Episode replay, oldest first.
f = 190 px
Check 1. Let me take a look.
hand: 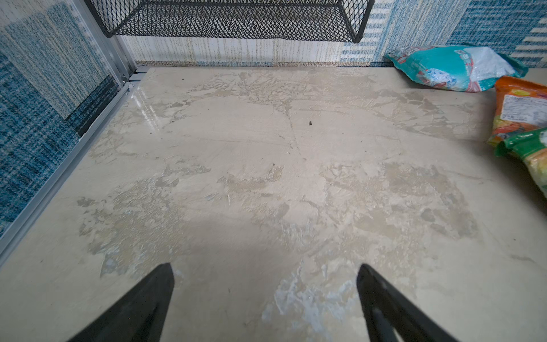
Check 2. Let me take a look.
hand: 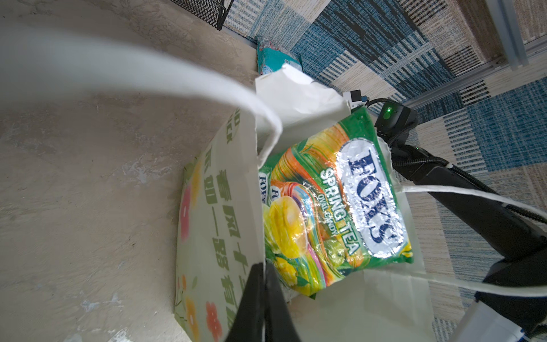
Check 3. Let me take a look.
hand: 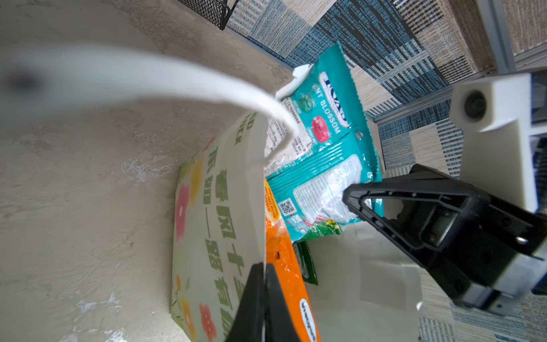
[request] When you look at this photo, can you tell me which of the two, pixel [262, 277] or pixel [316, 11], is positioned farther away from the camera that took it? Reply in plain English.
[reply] Comparing pixel [316, 11] and pixel [262, 277], the more distant object is pixel [316, 11].
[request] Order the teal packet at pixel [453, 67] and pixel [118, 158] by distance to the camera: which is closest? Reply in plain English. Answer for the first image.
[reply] Of the teal packet at pixel [453, 67] and pixel [118, 158], the one in front from the camera's view is pixel [118, 158].
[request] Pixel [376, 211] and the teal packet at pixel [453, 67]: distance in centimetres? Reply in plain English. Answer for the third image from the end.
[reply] Straight-line distance, pixel [376, 211] to the teal packet at pixel [453, 67]: 26.9cm.
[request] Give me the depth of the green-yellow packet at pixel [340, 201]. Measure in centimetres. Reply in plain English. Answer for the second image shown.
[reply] In camera coordinates, the green-yellow packet at pixel [340, 201] has a depth of 16.0cm.
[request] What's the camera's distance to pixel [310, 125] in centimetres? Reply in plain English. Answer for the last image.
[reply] The picture puts pixel [310, 125] at a depth of 15.9cm.
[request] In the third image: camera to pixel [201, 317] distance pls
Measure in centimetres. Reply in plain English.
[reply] The z-distance from the camera to pixel [201, 317] is 16.7cm.
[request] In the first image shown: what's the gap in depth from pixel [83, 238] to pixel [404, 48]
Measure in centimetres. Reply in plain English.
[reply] Pixel [404, 48] is more remote from the camera than pixel [83, 238] by 17.4cm.
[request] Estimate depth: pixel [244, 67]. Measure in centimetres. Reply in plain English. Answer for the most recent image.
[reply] Pixel [244, 67] sits 46.0cm from the camera.
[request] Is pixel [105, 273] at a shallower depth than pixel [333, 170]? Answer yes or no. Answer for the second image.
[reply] no
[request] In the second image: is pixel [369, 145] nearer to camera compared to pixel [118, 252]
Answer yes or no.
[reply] yes
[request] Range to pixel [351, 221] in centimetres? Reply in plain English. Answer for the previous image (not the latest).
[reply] Looking through the camera, pixel [351, 221] is about 16.0cm away.
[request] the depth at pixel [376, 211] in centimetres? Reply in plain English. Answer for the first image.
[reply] Pixel [376, 211] appears at a camera distance of 18.6cm.
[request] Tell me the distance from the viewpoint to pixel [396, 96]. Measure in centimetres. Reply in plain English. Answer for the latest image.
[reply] Pixel [396, 96] appears at a camera distance of 75.6cm.
